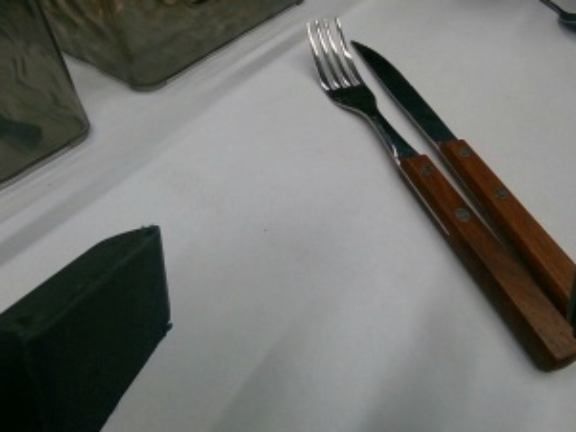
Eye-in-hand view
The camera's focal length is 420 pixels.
For this image, is the fork at pixel (385, 129) less than 10 centimetres away from the camera? no
So is pixel (43, 134) further from the camera than 40 centimetres, would you say? no
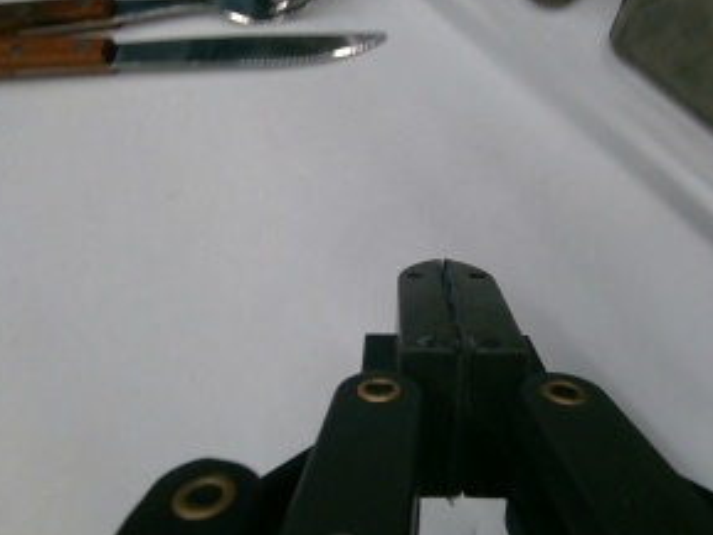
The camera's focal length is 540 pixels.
For this image, is the fork at pixel (112, 11) less than 12 centimetres away from the camera? no
So is pixel (679, 124) further from the camera than 36 centimetres, would you say? no
